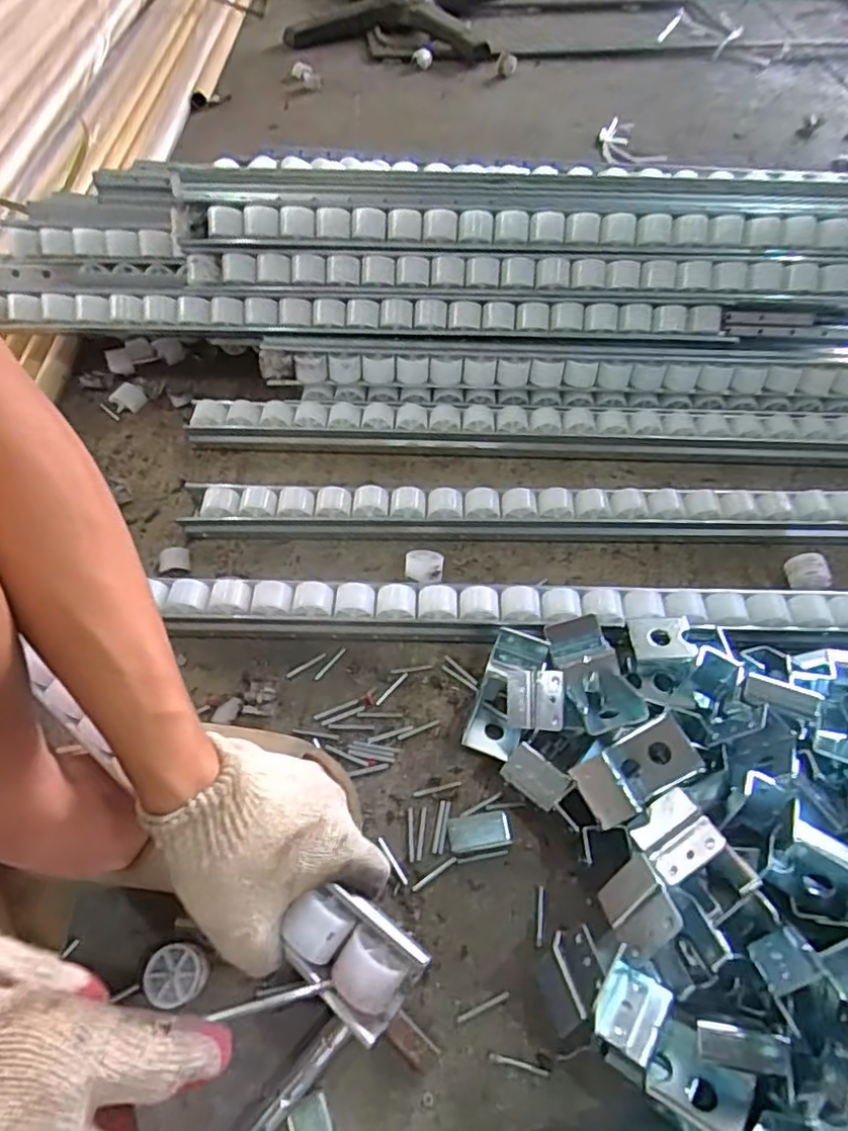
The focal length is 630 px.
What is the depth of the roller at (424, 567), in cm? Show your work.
Endpoints: (404, 567), (443, 567)
Physical span ≈ 3.6 cm
Span in pixels = 443 − 404 = 39 px
Depth = focal length × physical span ÷ span in pixels = 630 × 3.6 ÷ 39 = 58.2 cm
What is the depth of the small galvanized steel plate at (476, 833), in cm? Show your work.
Endpoints: (447, 838), (510, 827)
Physical span ≈ 4.8 cm
Span in pixels = √((510 − 447)² + (838 − 827)²) = 64 px
Depth = focal length × physical span ÷ span in pixels = 630 × 4.8 ÷ 64 = 47.2 cm
